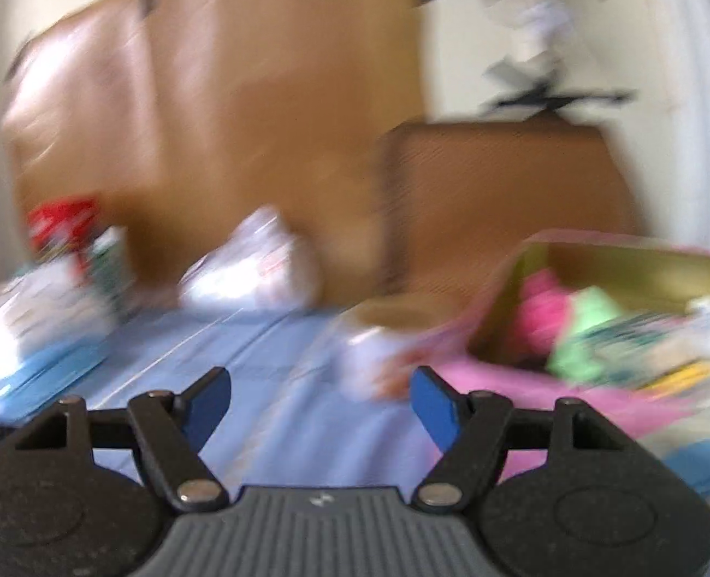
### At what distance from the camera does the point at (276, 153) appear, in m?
Around 0.525 meters.

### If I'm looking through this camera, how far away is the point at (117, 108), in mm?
Roughly 518 millimeters.

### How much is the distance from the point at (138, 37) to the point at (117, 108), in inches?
That's roughly 4.7 inches.

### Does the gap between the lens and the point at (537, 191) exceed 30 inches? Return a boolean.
false

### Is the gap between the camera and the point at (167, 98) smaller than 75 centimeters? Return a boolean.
true

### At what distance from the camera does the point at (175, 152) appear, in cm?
Approximately 53.8 centimeters.

